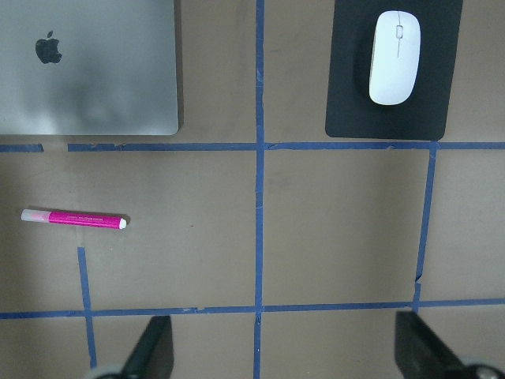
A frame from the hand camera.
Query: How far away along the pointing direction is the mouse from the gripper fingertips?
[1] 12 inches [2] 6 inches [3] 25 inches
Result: [1]
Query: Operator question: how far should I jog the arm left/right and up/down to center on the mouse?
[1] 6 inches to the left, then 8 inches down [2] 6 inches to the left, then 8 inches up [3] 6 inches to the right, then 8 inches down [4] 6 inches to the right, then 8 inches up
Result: [4]
